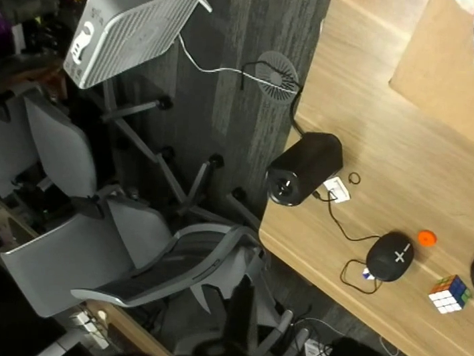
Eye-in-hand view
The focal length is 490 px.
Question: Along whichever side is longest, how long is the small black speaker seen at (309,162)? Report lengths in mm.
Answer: 200 mm.

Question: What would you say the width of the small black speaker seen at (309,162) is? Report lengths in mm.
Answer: 106 mm.

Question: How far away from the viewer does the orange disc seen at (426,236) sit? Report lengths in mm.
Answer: 1113 mm.

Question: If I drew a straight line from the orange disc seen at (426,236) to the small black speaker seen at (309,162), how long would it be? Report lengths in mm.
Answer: 315 mm.

